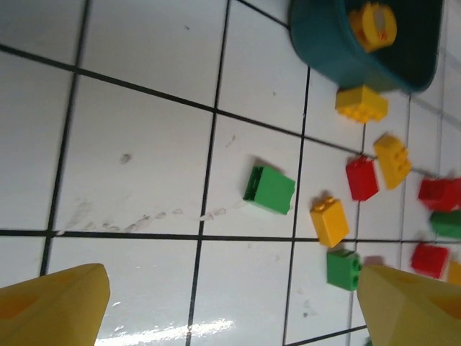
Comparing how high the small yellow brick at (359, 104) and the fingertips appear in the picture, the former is higher.
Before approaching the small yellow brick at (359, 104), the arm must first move 5 in to the right and 0 in up.
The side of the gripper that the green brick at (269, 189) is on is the right.
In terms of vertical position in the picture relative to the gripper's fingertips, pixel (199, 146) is further up.
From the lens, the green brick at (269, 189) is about 9 in away.
